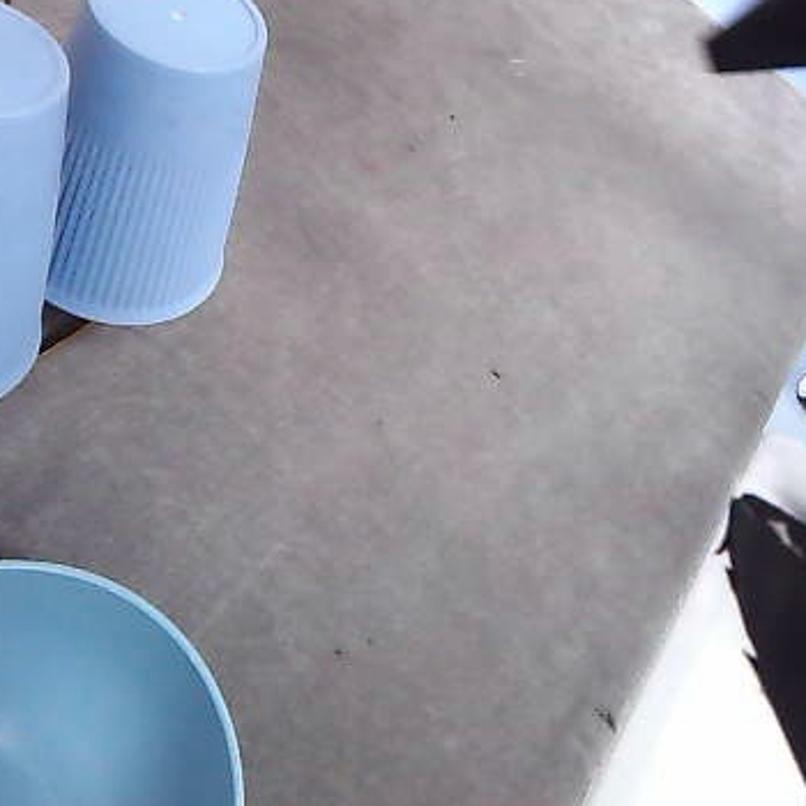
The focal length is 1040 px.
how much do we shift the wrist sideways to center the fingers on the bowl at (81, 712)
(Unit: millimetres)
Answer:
79mm left
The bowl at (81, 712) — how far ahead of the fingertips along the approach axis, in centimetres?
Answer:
13.7cm
